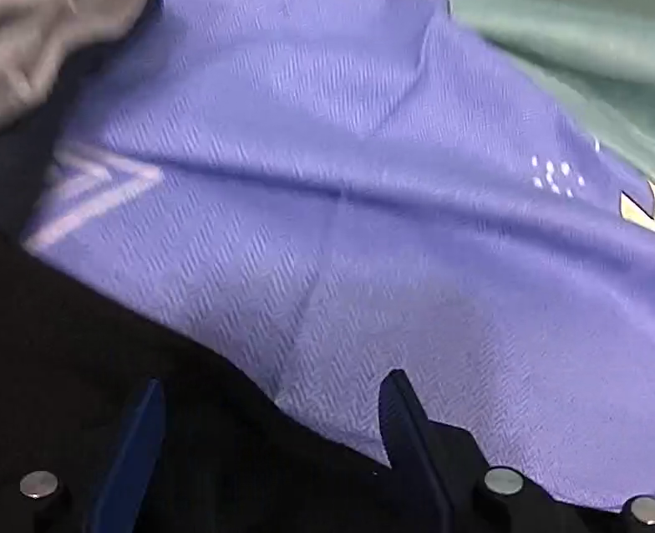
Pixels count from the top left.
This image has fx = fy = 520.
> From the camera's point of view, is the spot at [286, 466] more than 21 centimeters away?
no
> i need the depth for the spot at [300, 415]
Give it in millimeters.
roughly 142 millimeters
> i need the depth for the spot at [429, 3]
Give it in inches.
roughly 8.6 inches
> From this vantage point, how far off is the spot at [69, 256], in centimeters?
roughly 13.9 centimeters
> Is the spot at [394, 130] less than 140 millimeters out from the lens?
no
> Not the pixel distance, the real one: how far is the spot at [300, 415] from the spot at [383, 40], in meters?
roughly 0.164 meters
